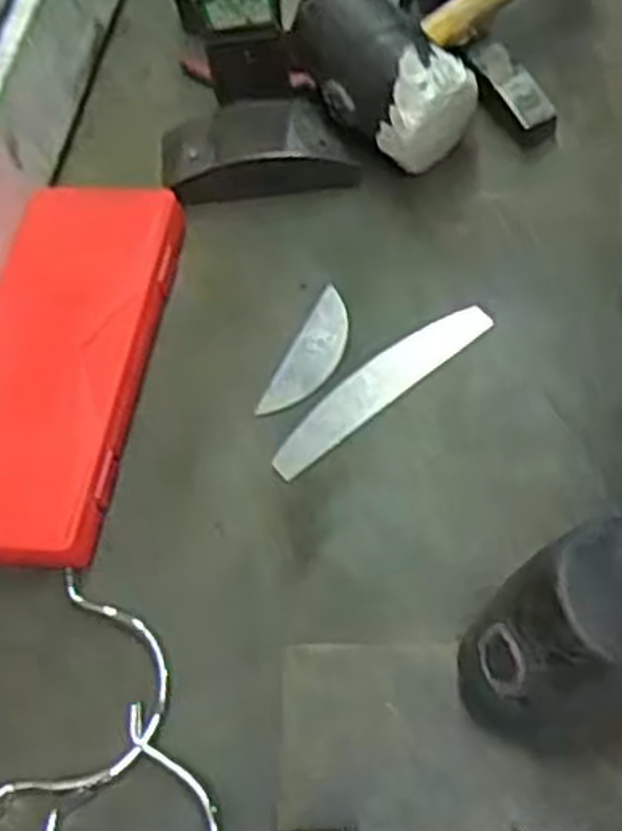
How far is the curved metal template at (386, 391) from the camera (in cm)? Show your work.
Edges: (272, 465), (479, 307)
Real size: about 15.3 cm
Size in pixels = sqrt((479 - 272)^2 + (465 - 307)^2) = 260 px
Focal length: about 970 px
Distance from the camera = focal length * real size / size in pixels = 970 * 15.3 / 260 = 57.1 cm
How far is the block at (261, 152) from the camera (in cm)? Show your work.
Edges: (162, 180), (354, 156)
Real size: about 13.0 cm
Size in pixels = sqrt((354 - 162)^2 + (180 - 156)^2) = 193 px
Distance from the camera = focal length * real size / size in pixels = 970 * 13.0 / 193 = 65.3 cm
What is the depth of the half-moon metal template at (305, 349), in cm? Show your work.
Edges: (334, 286), (257, 416)
Real size: about 9.0 cm
Size in pixels = sqrt((334 - 257)^2 + (416 - 286)^2) = 151 px
Distance from the camera = focal length * real size / size in pixels = 970 * 9.0 / 151 = 57.8 cm
